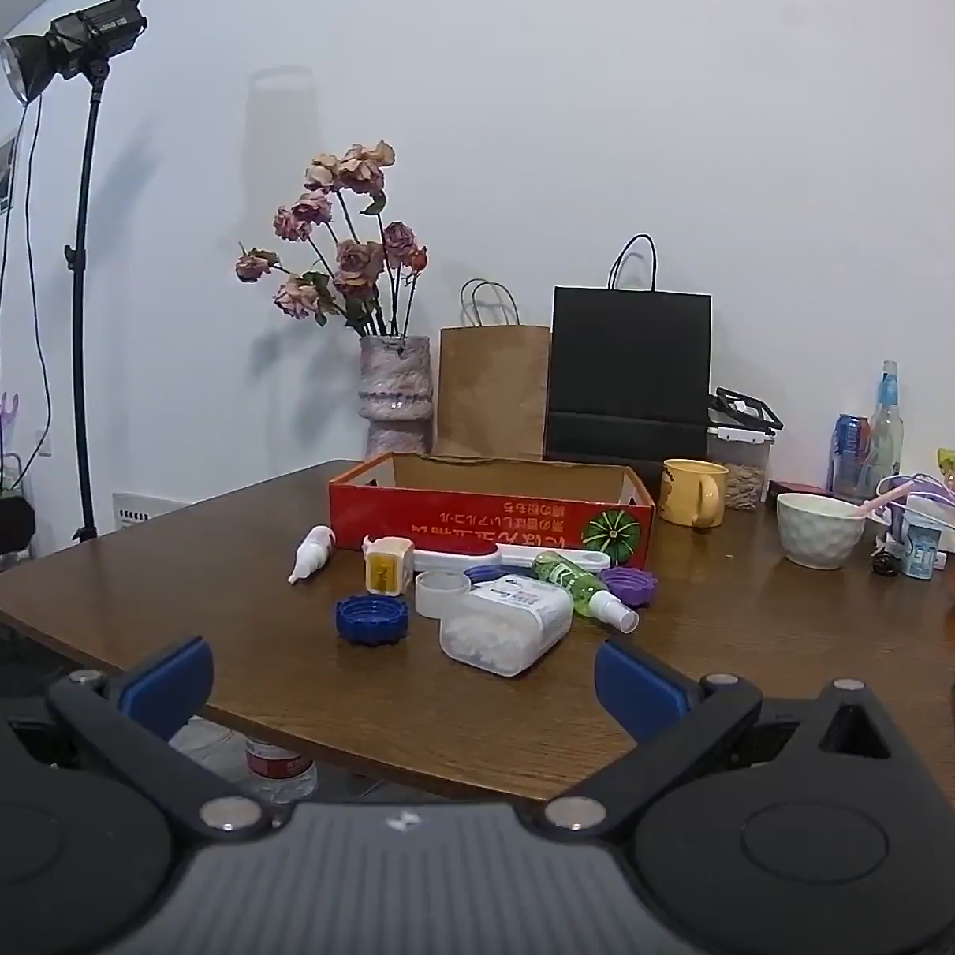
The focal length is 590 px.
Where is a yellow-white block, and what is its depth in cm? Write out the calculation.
Position in the image: (387, 565)
Endpoints: (364, 565), (413, 567)
Span in the image = sqrt((413 - 364)^2 + (567 - 565)^2) = 49 px
Physical span: about 4.2 cm
Depth = focal length * physical span / span in the image = 590 * 4.2 / 49 = 50.6 cm
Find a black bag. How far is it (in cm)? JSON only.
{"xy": [630, 372], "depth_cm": 83.0}
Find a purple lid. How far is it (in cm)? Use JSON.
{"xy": [630, 587], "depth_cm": 46.3}
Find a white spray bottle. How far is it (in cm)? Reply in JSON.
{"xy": [312, 553], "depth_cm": 53.8}
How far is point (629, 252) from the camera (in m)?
0.881
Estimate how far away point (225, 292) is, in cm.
123.1
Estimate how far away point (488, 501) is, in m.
0.563
